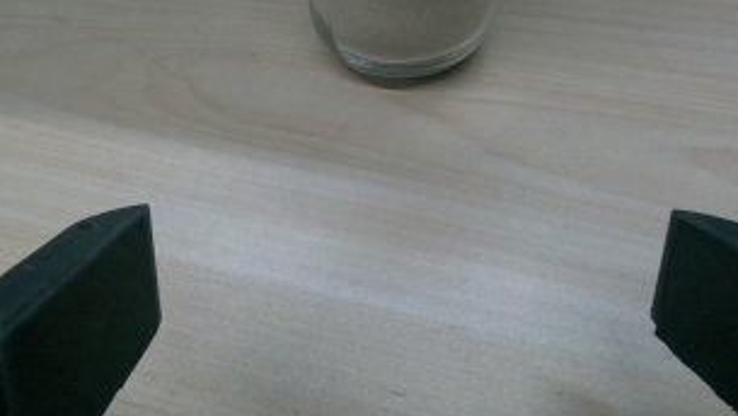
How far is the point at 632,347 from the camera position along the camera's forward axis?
155 mm

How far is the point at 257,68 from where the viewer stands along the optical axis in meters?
0.229

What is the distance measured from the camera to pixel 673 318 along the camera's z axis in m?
0.093

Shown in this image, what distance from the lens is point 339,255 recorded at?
0.575 feet

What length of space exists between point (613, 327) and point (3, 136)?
0.238 m

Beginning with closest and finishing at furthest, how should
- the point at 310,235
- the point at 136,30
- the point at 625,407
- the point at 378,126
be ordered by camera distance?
the point at 625,407 → the point at 310,235 → the point at 378,126 → the point at 136,30

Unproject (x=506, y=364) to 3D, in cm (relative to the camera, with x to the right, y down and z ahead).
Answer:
(4.0, 4.5, 15.4)

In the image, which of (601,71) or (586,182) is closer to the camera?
(586,182)

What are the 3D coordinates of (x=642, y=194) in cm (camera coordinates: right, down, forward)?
(9.5, -0.5, 18.4)

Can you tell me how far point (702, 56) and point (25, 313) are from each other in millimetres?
254

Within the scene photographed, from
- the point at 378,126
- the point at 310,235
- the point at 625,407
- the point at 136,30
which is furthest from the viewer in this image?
the point at 136,30

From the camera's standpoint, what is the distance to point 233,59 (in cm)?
23.3

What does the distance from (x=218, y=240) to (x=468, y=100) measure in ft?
0.367

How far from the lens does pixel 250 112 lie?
214mm

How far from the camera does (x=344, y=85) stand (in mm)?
221

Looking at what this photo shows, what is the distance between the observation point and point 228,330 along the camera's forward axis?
16.2cm

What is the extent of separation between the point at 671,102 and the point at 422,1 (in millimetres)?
107

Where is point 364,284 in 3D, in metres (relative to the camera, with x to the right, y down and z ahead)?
(-0.002, 0.024, 0.169)

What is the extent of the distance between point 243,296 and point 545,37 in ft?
0.561

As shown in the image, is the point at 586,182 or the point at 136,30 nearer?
the point at 586,182

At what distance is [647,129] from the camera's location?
201 millimetres

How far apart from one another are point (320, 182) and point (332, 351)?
0.063m
